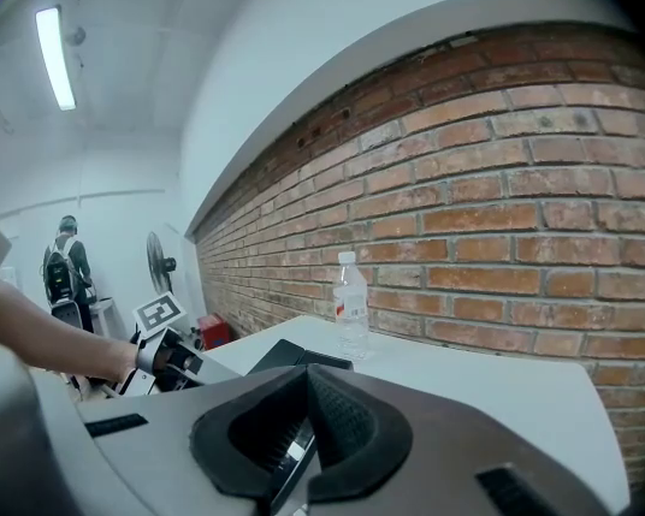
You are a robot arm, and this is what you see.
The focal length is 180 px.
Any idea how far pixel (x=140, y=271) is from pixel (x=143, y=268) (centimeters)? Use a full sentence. A string stretched from pixel (x=140, y=271) to pixel (x=143, y=268) would measure 6.0 cm.
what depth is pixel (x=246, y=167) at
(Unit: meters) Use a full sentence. Looking through the camera, pixel (x=246, y=167) is about 0.816 m away.
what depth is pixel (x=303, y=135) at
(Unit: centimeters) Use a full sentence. The estimated depth of pixel (x=303, y=135) from the camera is 59.2 cm.
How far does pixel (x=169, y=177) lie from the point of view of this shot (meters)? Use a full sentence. In camera coordinates, pixel (x=169, y=177) has a depth of 2.025 m.
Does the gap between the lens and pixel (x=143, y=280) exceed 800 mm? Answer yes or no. Yes
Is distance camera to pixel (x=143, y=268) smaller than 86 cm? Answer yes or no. No
